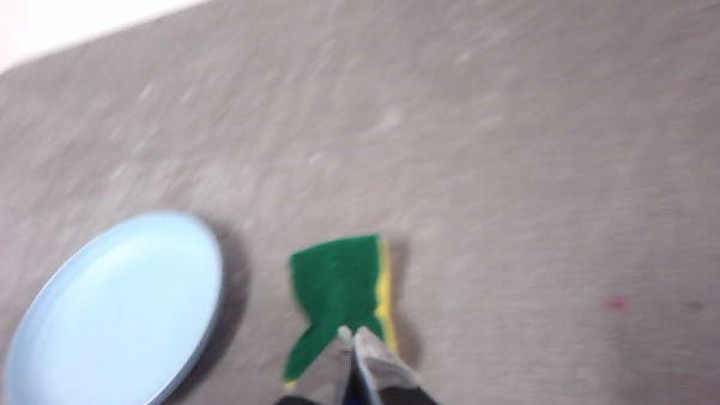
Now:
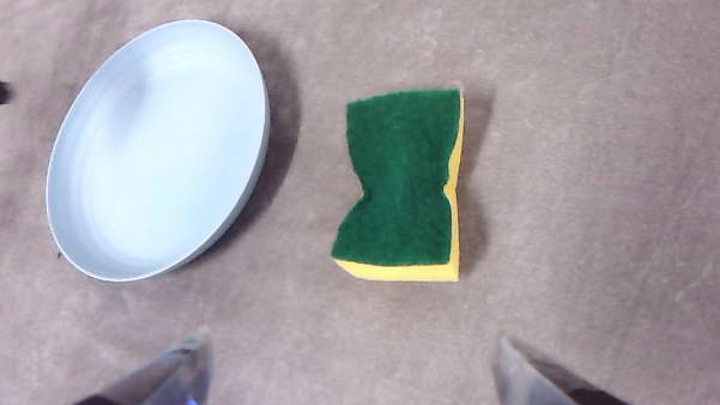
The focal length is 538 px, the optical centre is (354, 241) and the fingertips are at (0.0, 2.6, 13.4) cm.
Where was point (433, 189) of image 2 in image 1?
[367, 313]
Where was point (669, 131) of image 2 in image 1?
[546, 248]
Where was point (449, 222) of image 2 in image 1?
[384, 335]
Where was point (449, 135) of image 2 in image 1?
[376, 267]
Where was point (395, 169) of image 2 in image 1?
[334, 300]
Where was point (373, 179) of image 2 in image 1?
[315, 312]
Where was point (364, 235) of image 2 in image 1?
[312, 355]
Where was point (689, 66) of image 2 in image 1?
[549, 204]
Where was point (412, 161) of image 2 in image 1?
[347, 292]
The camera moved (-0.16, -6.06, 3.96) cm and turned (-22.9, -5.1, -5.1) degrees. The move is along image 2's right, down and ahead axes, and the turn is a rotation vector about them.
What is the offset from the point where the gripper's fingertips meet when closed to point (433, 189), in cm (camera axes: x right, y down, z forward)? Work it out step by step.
In image 1: (367, 313)
Lens distortion: small
Corrected for the turn = (367, 313) rotated by (22.9, 5.1, 5.1) degrees = (420, 97)
Parallax in y = 97 - 189 = -92 px
Pixels from centre = 97 - 241 = -144 px
Depth = (focal length * move down - pixels from centre * move ahead) / parallax = (538 * (-6.06) - (-144) * 3.96) / (-92) = (-3260.28 - (-570.24)) / (-92) = -2690.04 / (-92) = 29.2 cm
Right of the camera = (x - centre x) * depth / focal length = (433 - 354) * 29.2 / 538 = 4.3 cm
Down from the camera = (y - centre y) * depth / focal length = (189 - 241) * 29.2 / 538 = -2.8 cm
From the fingertips = (right, down, depth) - fingertips = (4.3, -2.8, 29.2) - (0.0, 2.6, 13.4) = (4.3, -5.4, 15.8) cm
Would the fingertips close on that exact spot? no
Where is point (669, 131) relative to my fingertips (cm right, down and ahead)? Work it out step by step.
In image 1: (546, 248)
Lens distortion: small
Corrected for the turn = (546, 248) rotated by (22.9, 5.1, 5.1) degrees = (628, 40)
Parallax in y = 40 - 131 = -91 px
Pixels from centre = 40 - 241 = -201 px
Depth = (focal length * move down - pixels from centre * move ahead) / parallax = (538 * (-6.06) - (-201) * 3.96) / (-91) = (-3260.28 - (-795.96)) / (-91) = -2464.32 / (-91) = 27.1 cm
Right of the camera ~ 15.7 cm
Down from the camera ~ -5.5 cm
From the fingertips = (right, down, depth) - fingertips = (15.7, -5.5, 27.1) - (0.0, 2.6, 13.4) = (15.7, -8.1, 13.7) cm
Would the fingertips close on that exact spot? no
